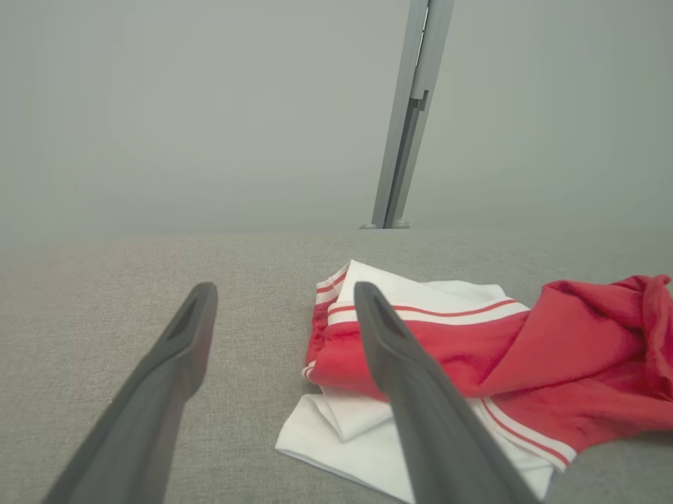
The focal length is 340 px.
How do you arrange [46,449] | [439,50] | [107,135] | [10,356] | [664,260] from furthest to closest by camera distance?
1. [439,50]
2. [107,135]
3. [664,260]
4. [10,356]
5. [46,449]

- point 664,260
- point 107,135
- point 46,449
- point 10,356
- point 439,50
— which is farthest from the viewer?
point 439,50

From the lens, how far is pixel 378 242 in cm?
41.1

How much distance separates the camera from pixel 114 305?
10.30 inches

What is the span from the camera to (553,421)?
0.665ft

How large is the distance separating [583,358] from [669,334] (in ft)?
0.200

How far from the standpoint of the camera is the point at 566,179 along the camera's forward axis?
81.2cm

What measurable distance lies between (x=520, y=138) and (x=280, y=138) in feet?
1.585

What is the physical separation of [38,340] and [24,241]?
559 mm

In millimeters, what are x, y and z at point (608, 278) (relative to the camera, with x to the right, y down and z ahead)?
(281, 29, 383)

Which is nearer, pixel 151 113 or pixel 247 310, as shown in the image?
pixel 247 310

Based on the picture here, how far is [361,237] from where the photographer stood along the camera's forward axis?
42.0cm

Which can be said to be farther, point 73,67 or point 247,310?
point 73,67

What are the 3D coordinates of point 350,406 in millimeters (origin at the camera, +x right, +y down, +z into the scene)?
(8, 87, 190)

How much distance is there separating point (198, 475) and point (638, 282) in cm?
34.3

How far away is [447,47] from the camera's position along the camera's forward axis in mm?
628

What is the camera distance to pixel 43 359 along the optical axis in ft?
0.677

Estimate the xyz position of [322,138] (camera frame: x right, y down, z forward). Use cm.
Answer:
(-2.6, -21.1, 65.1)

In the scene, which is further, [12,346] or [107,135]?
[107,135]

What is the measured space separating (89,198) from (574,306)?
73.1cm

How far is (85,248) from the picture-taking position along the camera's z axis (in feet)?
1.123

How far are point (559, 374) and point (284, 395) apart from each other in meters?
0.170

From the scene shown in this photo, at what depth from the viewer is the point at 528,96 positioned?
2.294ft
